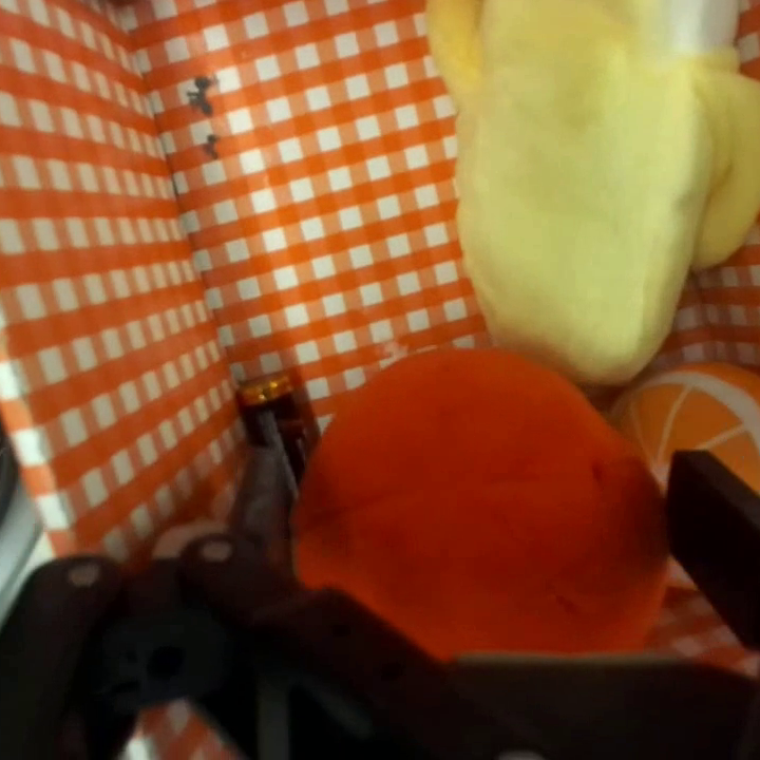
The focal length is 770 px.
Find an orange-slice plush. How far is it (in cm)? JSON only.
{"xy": [755, 439], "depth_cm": 18.2}
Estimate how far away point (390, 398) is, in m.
0.170
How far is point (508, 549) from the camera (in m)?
0.153
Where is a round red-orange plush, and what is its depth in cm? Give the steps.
Pixel: (480, 570)
Edges: (297, 510), (661, 496)
Apparent span = sqrt((661 - 297)^2 + (510 - 496)^2) = 364 px
Actual span: about 7.6 cm
Distance from the camera = focal length * actual span / apparent span = 770 * 7.6 / 364 = 16.1 cm
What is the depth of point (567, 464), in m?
0.156
